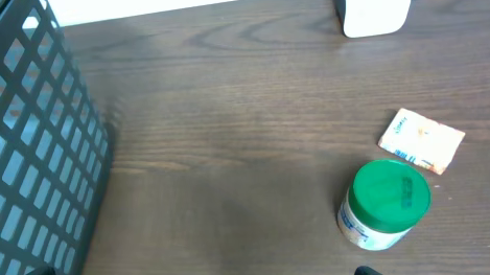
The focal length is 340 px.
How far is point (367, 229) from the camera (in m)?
0.321
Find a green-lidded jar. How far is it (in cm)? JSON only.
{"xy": [385, 205], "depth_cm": 30.3}
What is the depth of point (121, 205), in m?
0.441
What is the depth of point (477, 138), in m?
0.406
